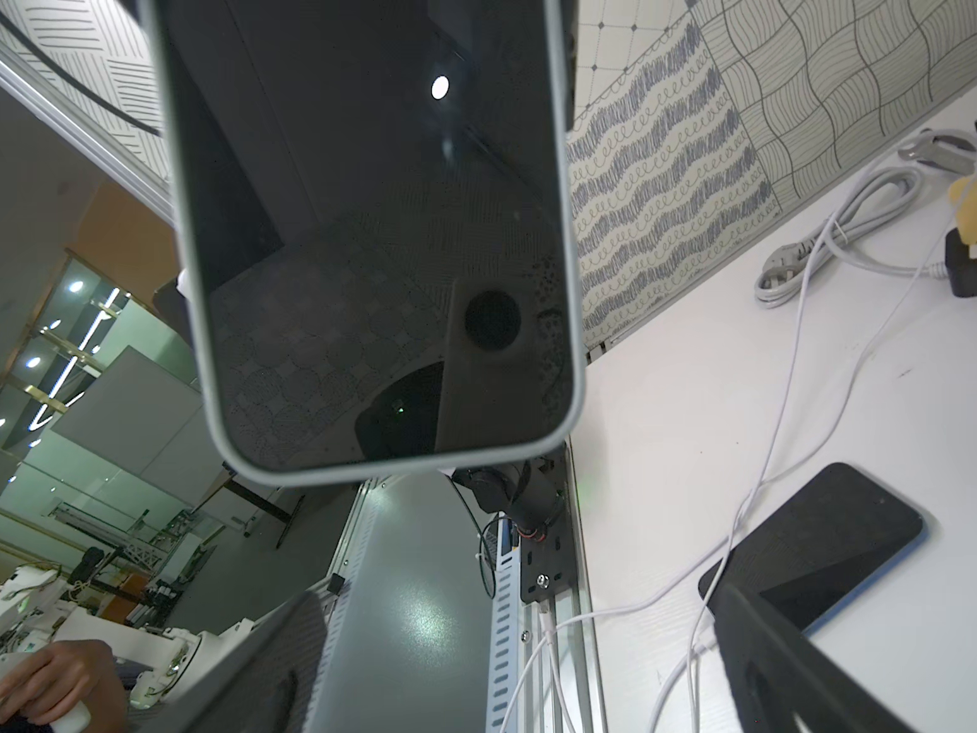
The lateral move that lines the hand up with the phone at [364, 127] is 2.8 cm left.
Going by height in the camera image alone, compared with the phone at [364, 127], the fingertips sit lower.
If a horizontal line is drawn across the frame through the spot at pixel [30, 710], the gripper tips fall above it.
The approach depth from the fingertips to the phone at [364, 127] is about 2.4 cm.
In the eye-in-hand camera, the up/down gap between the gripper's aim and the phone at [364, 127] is 9.0 cm up.
